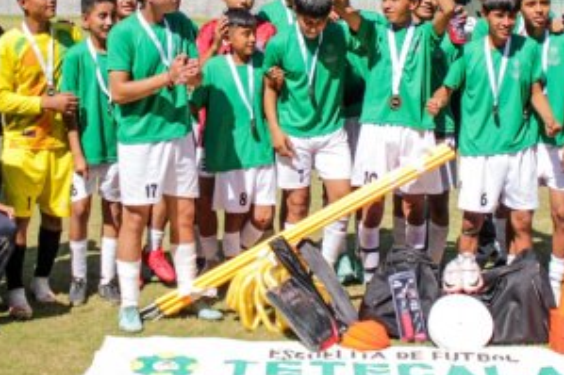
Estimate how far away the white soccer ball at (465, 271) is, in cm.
616.4
